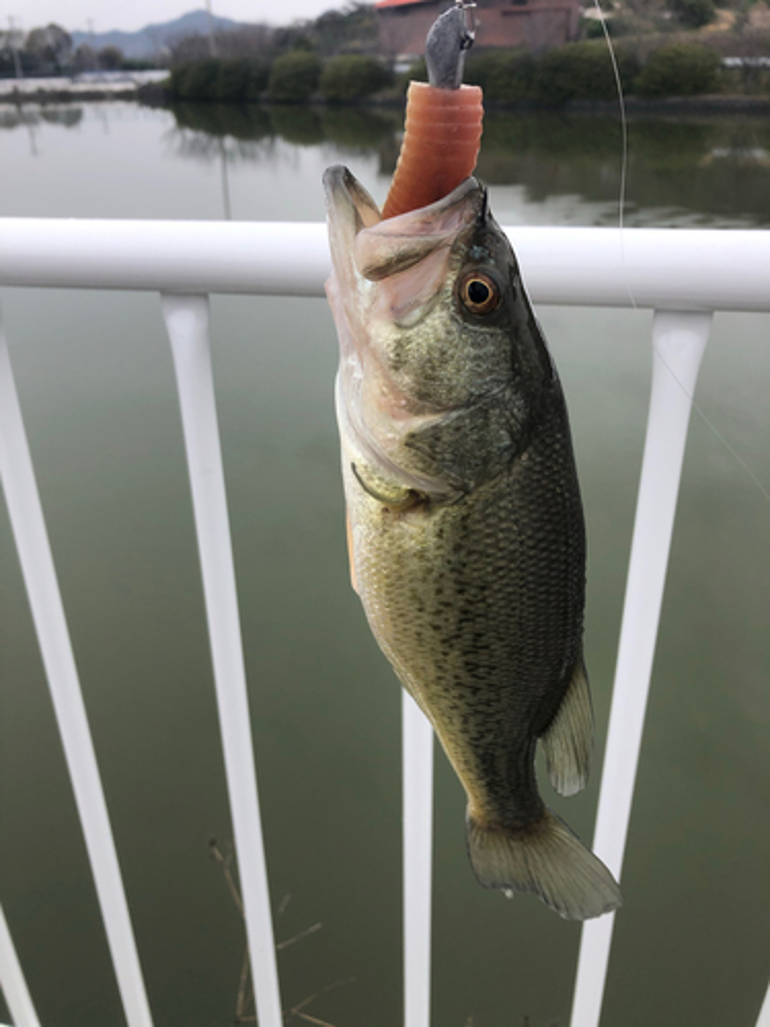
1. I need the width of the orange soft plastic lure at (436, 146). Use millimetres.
about 26 millimeters
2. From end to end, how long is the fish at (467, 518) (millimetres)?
about 337 millimeters
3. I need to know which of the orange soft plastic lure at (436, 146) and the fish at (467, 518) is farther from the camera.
the fish
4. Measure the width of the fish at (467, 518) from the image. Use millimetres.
about 101 millimeters
